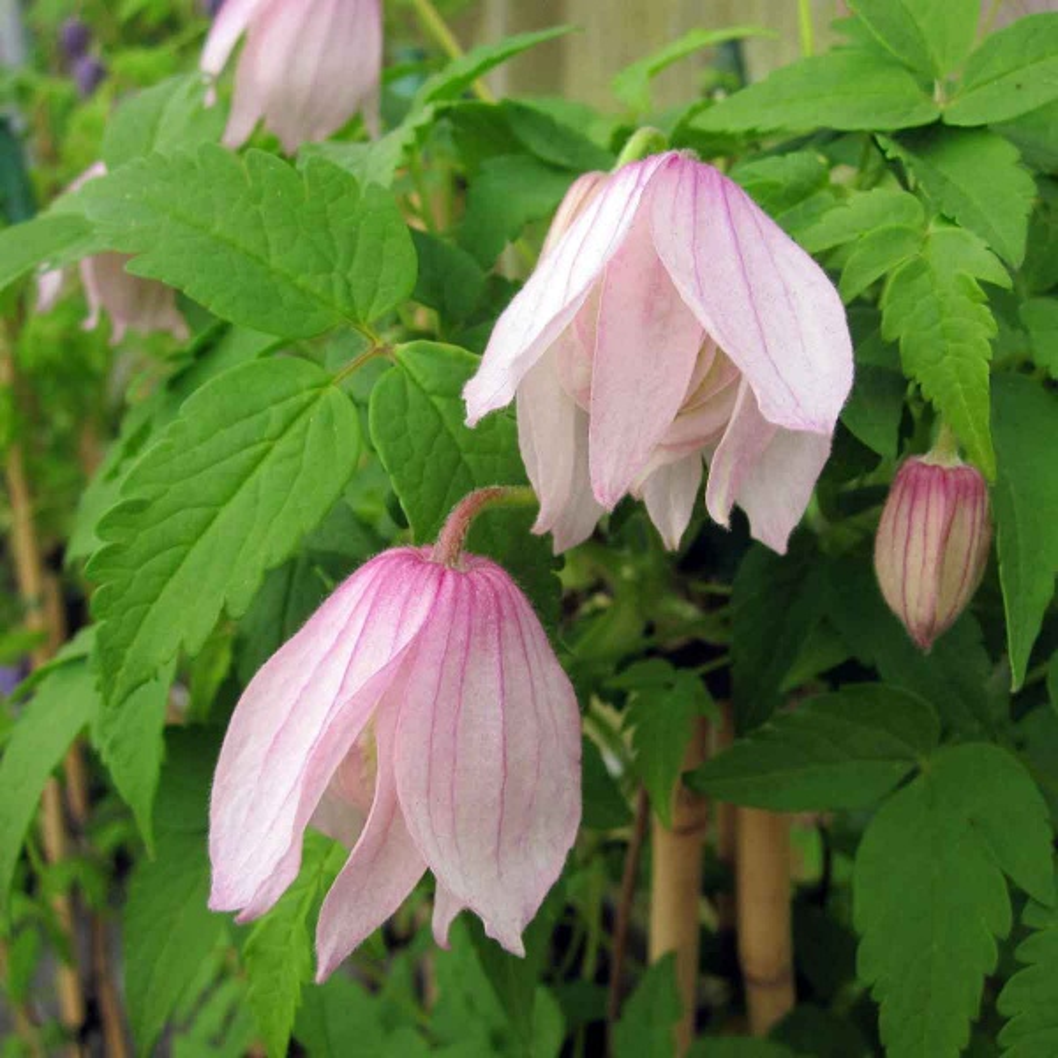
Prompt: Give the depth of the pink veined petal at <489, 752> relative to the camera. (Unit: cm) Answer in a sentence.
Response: Along the camera's viewing axis, the pink veined petal at <489, 752> is 19.0 centimetres out.

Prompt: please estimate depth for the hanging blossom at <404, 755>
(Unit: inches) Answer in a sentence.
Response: The hanging blossom at <404, 755> is at a depth of 7.4 inches.

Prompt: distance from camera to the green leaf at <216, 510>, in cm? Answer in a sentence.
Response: Relative to the camera, the green leaf at <216, 510> sits at a depth of 19.9 centimetres.

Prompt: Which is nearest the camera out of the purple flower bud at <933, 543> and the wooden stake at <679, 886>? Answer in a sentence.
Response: Between the purple flower bud at <933, 543> and the wooden stake at <679, 886>, the one closer to the camera is the purple flower bud.

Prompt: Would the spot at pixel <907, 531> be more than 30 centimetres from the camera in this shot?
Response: no

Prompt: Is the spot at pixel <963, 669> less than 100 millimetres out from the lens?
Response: no

